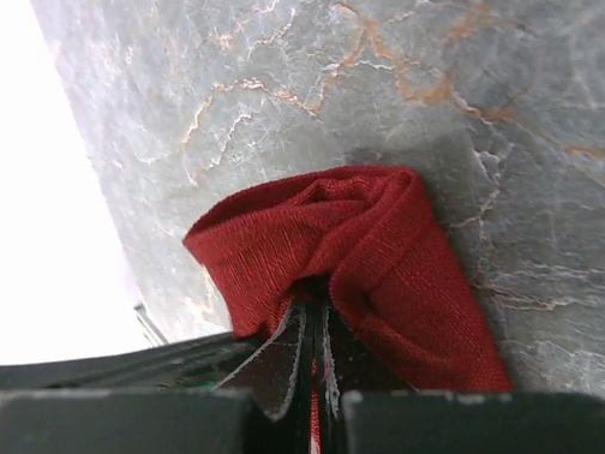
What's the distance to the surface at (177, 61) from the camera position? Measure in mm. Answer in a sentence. The distance between the lens and the surface at (177, 61) is 223 millimetres.
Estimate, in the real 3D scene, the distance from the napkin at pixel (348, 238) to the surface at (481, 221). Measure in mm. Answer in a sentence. The segment joining the napkin at pixel (348, 238) and the surface at (481, 221) has a length of 32 millimetres.
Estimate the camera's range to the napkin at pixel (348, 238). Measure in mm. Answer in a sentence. Along the camera's viewing axis, the napkin at pixel (348, 238) is 118 millimetres out.
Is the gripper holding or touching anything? Yes, its fingertips appear to be touching or pinching the dark red cloth.
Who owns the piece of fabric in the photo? Can't tell from the photo.
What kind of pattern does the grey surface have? Stone-like, with cracks and rusty brown veins.
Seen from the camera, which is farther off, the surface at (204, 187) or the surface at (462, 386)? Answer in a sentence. Ranking the surface at (204, 187) and the surface at (462, 386) by depth, the farther comes out as the surface at (204, 187).
